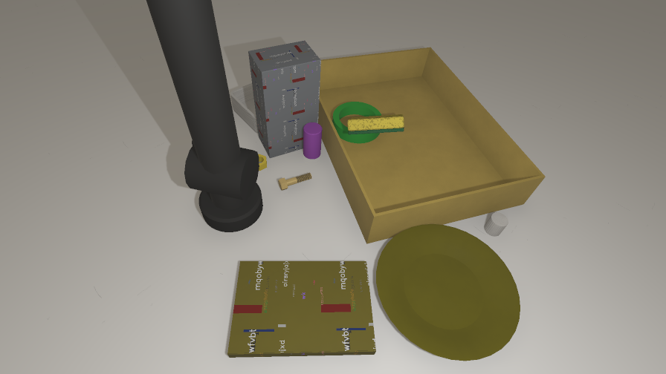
**Question:** Determine whether the surface at (482, 248) is located at a distance greater than 1 m from the camera. True or false?
**Answer:** False.

**Question:** When you look at this photo, can you tell me which of the two, the plate at (447, 292) or the sponge at (375, 124), is positioned farther away from the camera that took it?
**Answer:** sponge

**Question:** Depth of the cap at (496, 224) from the viewer? I need it in metres. Number only.
**Answer:** 0.576

**Question:** The surface at (283, 134) vs the surface at (334, 264), which is nearer the lens?
**Answer:** surface at (334, 264)

**Question:** How far from the sponge at (375, 124) is the cylinder at (312, 140)? I need it in metres. Number only.
**Answer:** 0.114

**Question:** Distance of the cylinder at (312, 140) from the lens? I need it in metres. Number only.
**Answer:** 0.641

**Question:** How far away does the surface at (462, 24) sit from the point where this was shot? I need it in metres. Number only.
**Answer:** 1.066

